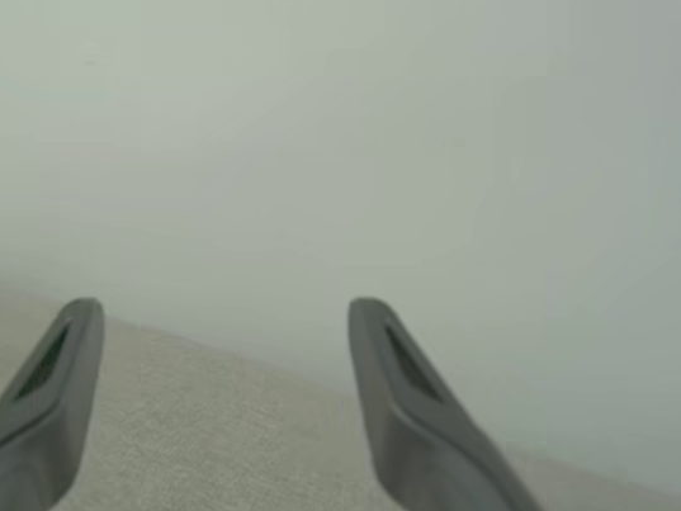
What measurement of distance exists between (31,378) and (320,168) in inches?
18.11

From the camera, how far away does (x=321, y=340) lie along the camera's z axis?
1.883 feet

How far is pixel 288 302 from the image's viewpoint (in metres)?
0.573

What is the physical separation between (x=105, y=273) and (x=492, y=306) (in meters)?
0.378

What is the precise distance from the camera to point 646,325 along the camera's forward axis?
19.79 inches

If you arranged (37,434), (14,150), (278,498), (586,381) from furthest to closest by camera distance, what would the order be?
(14,150), (586,381), (278,498), (37,434)

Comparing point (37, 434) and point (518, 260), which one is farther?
point (518, 260)

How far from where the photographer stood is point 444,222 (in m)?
0.518

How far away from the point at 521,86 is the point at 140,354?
0.330 meters

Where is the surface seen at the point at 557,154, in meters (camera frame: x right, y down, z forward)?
(0.153, -0.073, 0.486)

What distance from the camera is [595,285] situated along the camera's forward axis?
50.3 cm

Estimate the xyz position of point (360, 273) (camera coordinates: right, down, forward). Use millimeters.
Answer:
(16, 16, 546)

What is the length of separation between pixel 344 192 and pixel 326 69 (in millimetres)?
100

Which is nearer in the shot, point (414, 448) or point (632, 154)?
point (414, 448)

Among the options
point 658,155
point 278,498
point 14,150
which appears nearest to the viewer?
point 278,498

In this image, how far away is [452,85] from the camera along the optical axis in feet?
1.606

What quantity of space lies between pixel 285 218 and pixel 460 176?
0.489 ft

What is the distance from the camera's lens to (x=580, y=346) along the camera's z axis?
1.700 ft

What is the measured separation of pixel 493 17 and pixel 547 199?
0.451 ft

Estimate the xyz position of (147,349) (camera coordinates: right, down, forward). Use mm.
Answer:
(-127, 62, 392)

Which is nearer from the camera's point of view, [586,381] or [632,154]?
[632,154]

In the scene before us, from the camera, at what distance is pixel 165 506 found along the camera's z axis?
249 millimetres

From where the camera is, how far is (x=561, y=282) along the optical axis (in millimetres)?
509
